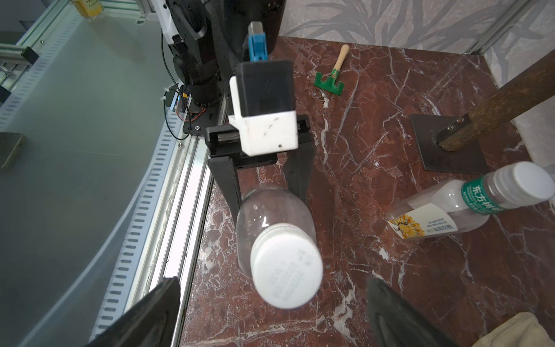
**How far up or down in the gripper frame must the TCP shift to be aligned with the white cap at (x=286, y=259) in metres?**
up 0.004

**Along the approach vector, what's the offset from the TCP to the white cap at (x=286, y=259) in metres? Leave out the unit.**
0.011

